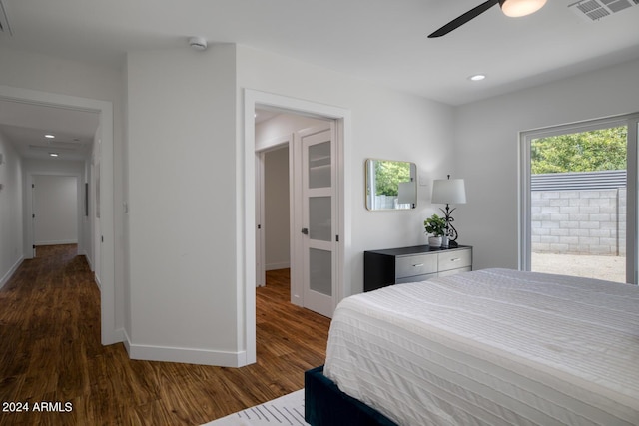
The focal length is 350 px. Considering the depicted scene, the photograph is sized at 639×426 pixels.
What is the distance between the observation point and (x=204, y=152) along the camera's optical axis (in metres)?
2.71

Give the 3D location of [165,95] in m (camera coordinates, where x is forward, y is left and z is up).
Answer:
(2.72, 1.20, 0.92)

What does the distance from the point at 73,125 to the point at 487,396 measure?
561cm

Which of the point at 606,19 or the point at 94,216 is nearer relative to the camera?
the point at 606,19

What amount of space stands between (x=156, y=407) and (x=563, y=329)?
7.25 ft

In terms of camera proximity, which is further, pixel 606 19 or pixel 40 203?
pixel 40 203

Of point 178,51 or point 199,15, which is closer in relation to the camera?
point 199,15

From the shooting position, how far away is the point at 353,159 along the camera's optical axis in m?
3.50

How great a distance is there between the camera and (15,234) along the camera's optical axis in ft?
21.7

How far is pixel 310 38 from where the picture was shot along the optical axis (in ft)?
8.59

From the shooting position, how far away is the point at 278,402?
2178 mm

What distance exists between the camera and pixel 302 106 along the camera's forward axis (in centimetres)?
306

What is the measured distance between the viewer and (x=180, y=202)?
273 cm

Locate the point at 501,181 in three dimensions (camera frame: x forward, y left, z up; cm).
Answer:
(399, -208, 36)

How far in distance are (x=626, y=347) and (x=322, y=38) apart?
2.49 metres

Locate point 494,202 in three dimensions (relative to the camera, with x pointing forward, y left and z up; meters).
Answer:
(4.05, -2.03, 0.13)

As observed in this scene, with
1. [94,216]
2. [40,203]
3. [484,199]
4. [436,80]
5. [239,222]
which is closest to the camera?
[239,222]

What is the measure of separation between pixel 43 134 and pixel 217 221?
4.67m

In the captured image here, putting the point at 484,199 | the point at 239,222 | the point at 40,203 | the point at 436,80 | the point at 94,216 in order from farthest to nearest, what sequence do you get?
the point at 40,203 > the point at 94,216 > the point at 484,199 > the point at 436,80 > the point at 239,222

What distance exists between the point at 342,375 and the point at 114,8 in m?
2.51

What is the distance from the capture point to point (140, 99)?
2.72m

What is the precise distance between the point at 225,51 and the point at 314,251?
2.25 m

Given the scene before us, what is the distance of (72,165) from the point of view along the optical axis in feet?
28.7
